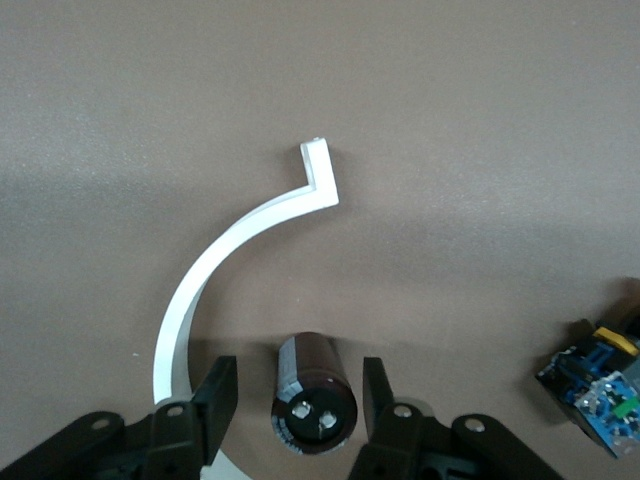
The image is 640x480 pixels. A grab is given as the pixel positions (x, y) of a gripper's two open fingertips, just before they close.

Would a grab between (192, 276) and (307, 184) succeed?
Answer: No

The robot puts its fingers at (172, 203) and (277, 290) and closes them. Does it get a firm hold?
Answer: Yes

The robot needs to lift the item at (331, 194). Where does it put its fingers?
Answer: [[191, 228], [251, 274]]

